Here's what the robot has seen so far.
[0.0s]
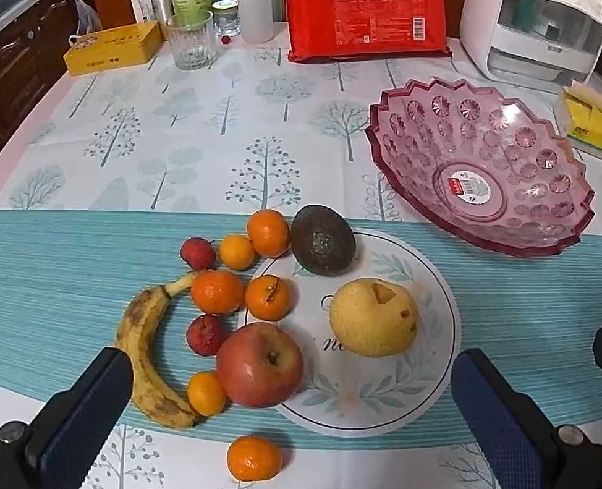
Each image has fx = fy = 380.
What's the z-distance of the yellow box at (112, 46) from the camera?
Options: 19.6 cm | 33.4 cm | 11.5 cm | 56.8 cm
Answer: 56.8 cm
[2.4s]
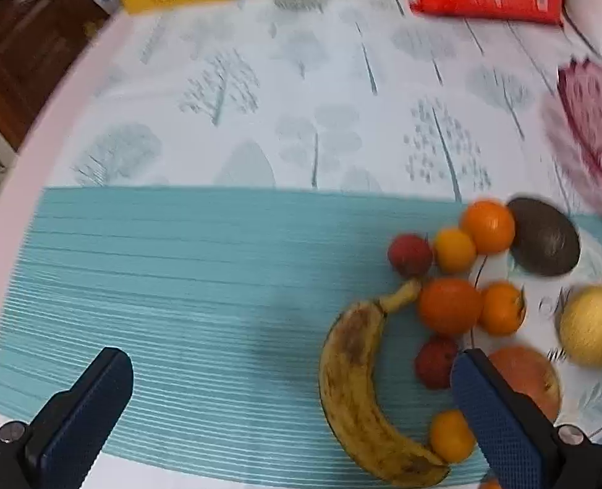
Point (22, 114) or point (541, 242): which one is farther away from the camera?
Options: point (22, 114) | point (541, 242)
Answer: point (22, 114)
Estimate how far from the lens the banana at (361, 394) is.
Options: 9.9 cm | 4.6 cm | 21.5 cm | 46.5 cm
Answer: 21.5 cm
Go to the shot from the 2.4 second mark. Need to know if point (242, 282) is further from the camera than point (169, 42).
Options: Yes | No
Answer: No
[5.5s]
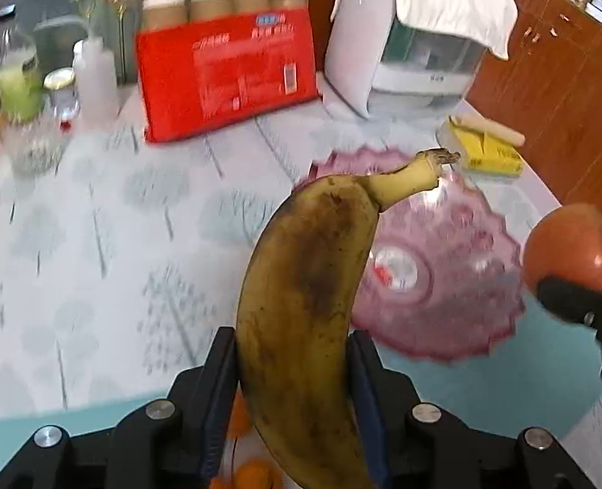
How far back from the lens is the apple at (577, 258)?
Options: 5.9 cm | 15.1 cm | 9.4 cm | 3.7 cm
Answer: 15.1 cm
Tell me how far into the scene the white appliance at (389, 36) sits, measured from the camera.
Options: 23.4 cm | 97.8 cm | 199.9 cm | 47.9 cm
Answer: 47.9 cm
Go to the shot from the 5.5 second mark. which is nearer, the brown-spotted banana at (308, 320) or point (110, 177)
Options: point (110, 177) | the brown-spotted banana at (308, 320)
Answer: the brown-spotted banana at (308, 320)
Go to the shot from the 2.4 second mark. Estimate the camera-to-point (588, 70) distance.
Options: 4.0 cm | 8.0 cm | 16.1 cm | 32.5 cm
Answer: 32.5 cm
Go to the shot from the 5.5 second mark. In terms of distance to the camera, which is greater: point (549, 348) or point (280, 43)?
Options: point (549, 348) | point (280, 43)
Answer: point (280, 43)
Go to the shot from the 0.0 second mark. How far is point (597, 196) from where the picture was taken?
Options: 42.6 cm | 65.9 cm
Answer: 42.6 cm
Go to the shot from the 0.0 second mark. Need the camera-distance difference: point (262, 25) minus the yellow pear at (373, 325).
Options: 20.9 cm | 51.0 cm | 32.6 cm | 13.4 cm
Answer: 32.6 cm
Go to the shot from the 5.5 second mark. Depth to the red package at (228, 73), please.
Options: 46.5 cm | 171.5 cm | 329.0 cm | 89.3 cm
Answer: 46.5 cm
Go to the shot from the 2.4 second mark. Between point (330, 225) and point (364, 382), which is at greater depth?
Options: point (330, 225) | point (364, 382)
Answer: point (330, 225)
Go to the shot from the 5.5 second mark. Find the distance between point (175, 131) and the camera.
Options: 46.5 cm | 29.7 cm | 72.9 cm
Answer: 46.5 cm
